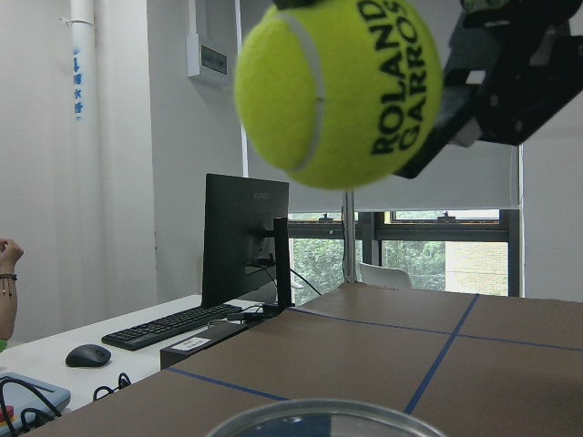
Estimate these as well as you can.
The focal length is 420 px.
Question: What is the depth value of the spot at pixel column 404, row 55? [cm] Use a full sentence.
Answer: The range from the camera to the spot at pixel column 404, row 55 is 12.2 cm.

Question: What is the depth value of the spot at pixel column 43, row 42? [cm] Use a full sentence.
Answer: The range from the camera to the spot at pixel column 43, row 42 is 229.6 cm.

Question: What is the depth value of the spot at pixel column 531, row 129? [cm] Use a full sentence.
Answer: The range from the camera to the spot at pixel column 531, row 129 is 18.4 cm.

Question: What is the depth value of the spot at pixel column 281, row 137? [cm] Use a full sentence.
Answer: The range from the camera to the spot at pixel column 281, row 137 is 13.3 cm.

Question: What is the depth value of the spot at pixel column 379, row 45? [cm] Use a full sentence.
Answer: The range from the camera to the spot at pixel column 379, row 45 is 11.9 cm.

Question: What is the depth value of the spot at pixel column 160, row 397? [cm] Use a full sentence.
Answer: The range from the camera to the spot at pixel column 160, row 397 is 61.0 cm.

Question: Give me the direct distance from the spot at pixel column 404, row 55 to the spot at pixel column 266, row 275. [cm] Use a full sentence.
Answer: The distance from the spot at pixel column 404, row 55 to the spot at pixel column 266, row 275 is 116.3 cm.

